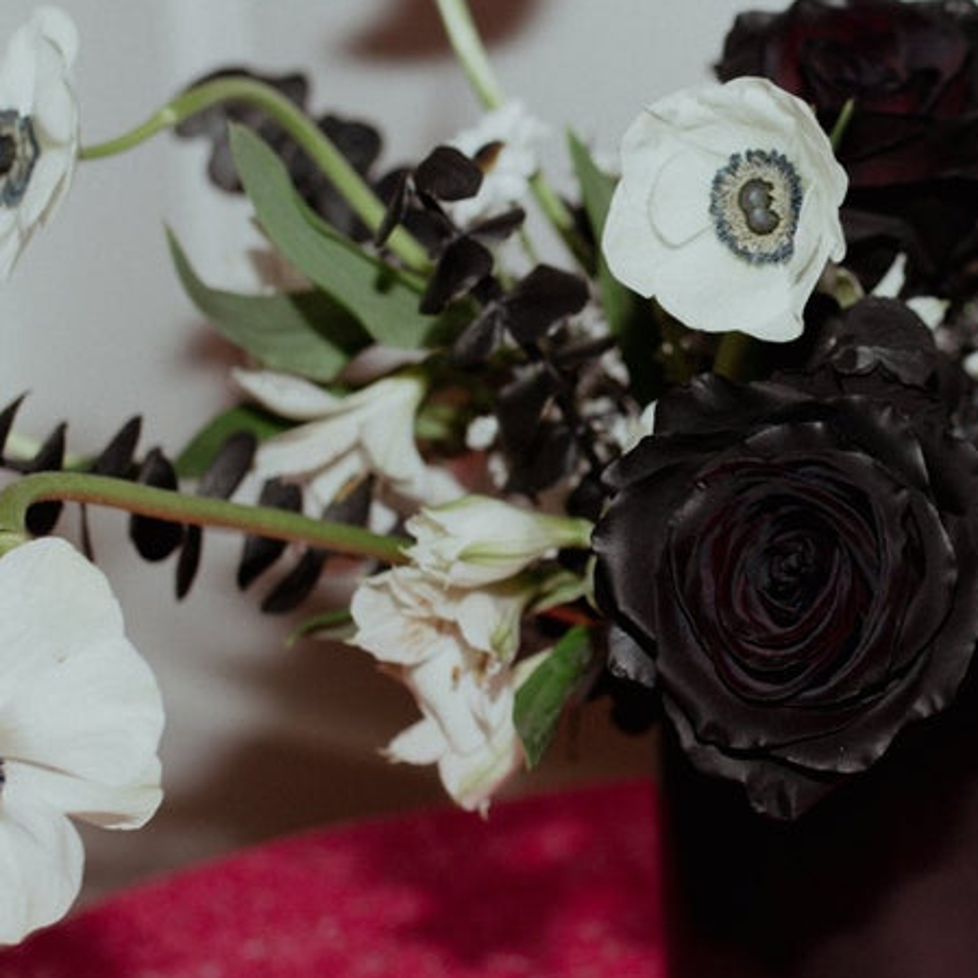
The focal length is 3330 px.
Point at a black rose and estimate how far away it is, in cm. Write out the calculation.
Location: (796, 578)
Opposite edges: (778, 382), (809, 804)
Size in the image = √((809 - 778)² + (804 - 382)²) = 423 px
Physical size ≈ 8.9 cm
Distance = focal length · physical size / size in the image = 3330 · 8.9 / 423 = 70.1 cm
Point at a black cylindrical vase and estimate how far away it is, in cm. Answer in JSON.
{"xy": [907, 966], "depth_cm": 79.8}
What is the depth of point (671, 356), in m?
0.808
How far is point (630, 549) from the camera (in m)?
0.708
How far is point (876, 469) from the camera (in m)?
0.696
